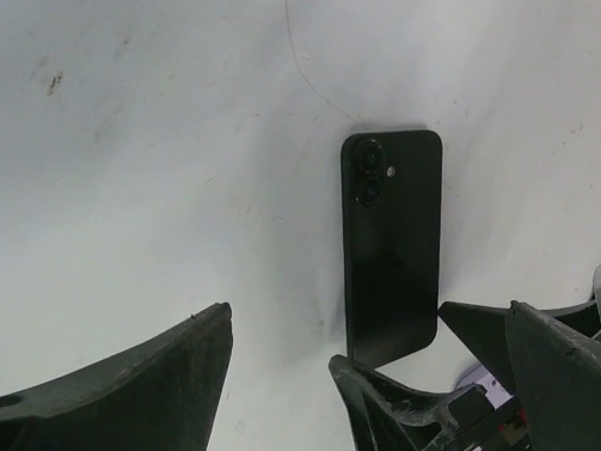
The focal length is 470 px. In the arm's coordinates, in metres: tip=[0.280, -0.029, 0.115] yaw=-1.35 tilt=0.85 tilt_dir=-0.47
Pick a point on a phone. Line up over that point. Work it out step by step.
Phone: at (390, 169)
Spot straight below the gripper: (240, 240)
Offset right in the picture: about 0.088 m
Offset up in the picture: about 0.031 m
Picture right, in the arm's axes = (cos(yaw), sin(yaw)) = (cos(-1.35), sin(-1.35)) = (0.219, -0.976)
Picture up, in the arm's axes = (-sin(yaw), cos(yaw)) = (0.976, 0.219)
Move = offset right * picture right + offset up * picture up = 0.088 * (0.219, -0.976) + 0.031 * (0.976, 0.219) = (0.050, -0.079) m
Target = tip + move = (0.280, -0.029) + (0.050, -0.079) = (0.330, -0.108) m
Length of the move = sqrt(0.050^2 + (-0.079)^2) = 0.093 m
Lined up already (within 0.02 m)? 0.093 >= 0.02, so no
